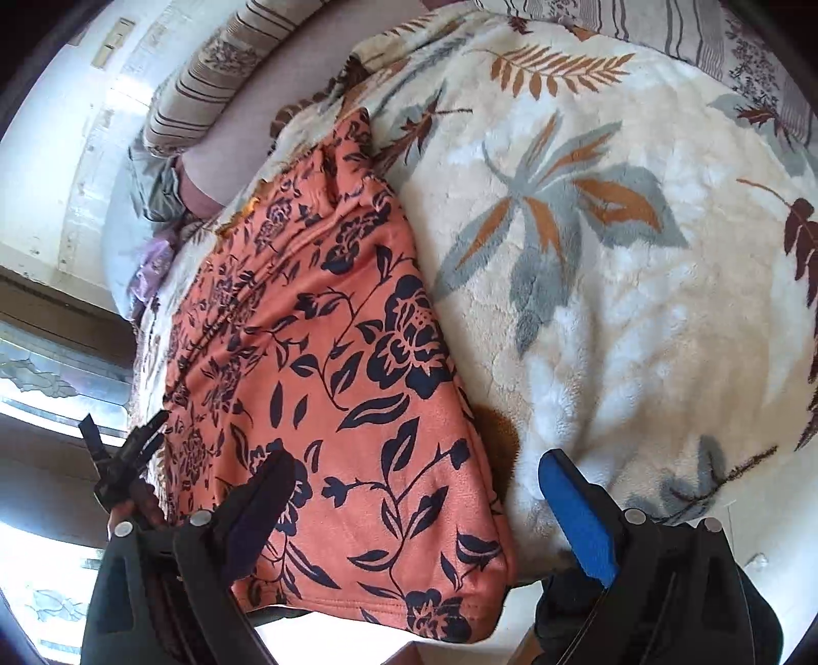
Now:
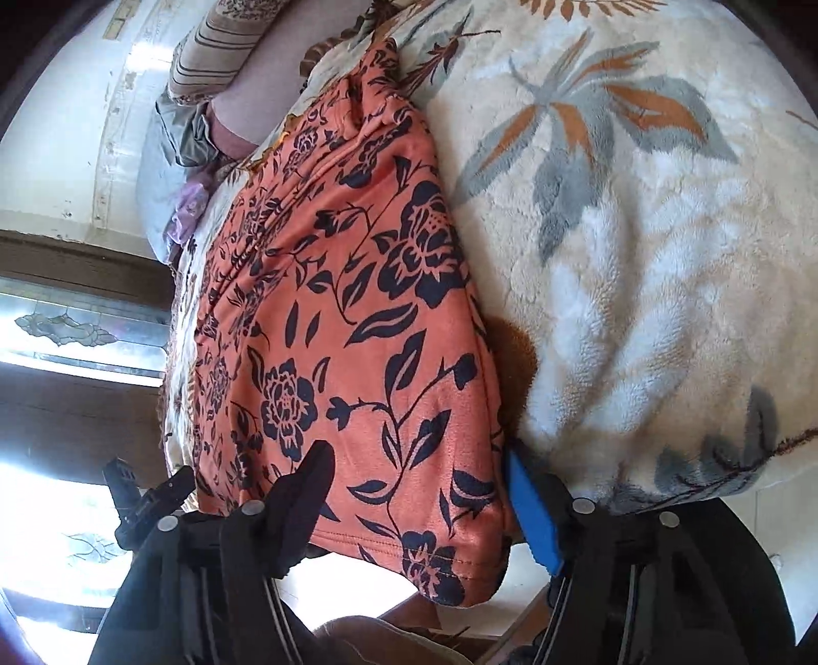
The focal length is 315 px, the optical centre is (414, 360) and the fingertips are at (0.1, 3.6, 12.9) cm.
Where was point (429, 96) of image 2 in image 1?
[404, 178]
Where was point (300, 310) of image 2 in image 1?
[285, 391]
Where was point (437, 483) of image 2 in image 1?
[438, 548]
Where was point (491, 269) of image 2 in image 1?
[474, 363]
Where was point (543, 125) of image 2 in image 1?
[516, 220]
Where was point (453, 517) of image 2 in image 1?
[462, 572]
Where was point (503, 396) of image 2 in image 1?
[493, 472]
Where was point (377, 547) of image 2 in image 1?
[380, 609]
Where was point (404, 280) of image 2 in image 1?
[393, 371]
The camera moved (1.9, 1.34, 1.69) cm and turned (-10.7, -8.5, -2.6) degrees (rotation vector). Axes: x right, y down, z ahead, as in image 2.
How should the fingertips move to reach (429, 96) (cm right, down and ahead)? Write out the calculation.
Match in image 1: (404, 178)
Lens distortion: too large to triangulate
Depth by eye ≈ 17.6 cm
Right of the camera ≈ 1.2 cm
Down from the camera ≈ -20.0 cm
Offset = (right, down, depth) - fingertips = (1.2, -20.0, 17.6) - (0.1, 3.6, 12.9) = (1.1, -23.6, 4.7) cm
Is that point where the fingertips would close? no
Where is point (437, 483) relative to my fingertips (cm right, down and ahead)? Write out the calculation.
Match in image 1: (438, 548)
Lens distortion: significant, but it mostly cancels in the depth
Without the rotation = (438, 548) rotated by (10.7, 8.5, 2.6) degrees = (475, 480)
Parallax in x = 475 - 437 = 38 px
Pixels from centre = 475 - 414 = 61 px
Depth = (focal length * move right - pixels from centre * move ahead) / parallax = (315 * 1.9 - 61 * 1.69) / 38 = (598.5 - 103.09) / 38 = 495.41 / 38 = 13.0 cm
Right of the camera ≈ 1.0 cm
Down from the camera ≈ 5.4 cm
Offset = (right, down, depth) - fingertips = (1.0, 5.4, 13.0) - (0.1, 3.6, 12.9) = (0.9, 1.8, 0.1) cm
Is that point where the fingertips would close? maybe
